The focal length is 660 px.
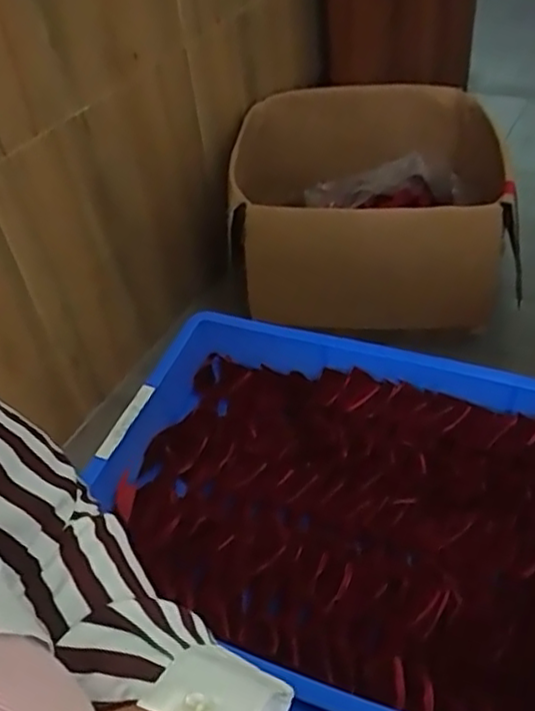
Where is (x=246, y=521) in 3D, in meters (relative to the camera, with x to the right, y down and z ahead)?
(-0.021, 0.165, 0.653)

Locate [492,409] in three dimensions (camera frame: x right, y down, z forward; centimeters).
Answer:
(24.1, 5.8, 70.0)

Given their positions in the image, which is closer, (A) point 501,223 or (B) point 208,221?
(A) point 501,223

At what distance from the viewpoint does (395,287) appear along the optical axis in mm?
1401

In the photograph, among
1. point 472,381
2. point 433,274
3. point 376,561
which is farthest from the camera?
point 433,274

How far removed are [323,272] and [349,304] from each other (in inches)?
3.79

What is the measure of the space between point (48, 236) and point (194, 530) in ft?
2.65

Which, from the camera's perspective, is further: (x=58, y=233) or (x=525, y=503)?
(x=58, y=233)

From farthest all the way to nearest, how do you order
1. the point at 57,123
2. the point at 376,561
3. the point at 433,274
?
the point at 433,274 → the point at 57,123 → the point at 376,561

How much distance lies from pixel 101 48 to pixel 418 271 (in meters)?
0.78

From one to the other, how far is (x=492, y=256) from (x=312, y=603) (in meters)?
0.96

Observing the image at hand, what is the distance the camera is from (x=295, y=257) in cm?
139.8

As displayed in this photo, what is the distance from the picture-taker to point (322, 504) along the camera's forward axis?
26.41 inches

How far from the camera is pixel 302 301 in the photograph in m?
1.46

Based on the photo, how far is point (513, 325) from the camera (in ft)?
5.01

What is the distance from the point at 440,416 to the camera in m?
0.71

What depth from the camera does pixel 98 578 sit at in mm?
325

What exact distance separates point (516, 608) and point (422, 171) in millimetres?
1363

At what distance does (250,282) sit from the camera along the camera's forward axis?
144.2cm

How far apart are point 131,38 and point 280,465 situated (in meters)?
1.07

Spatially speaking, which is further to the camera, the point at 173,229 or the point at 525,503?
the point at 173,229

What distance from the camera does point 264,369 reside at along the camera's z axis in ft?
2.64

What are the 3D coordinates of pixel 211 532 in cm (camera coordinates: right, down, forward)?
(-5.5, 17.4, 64.6)
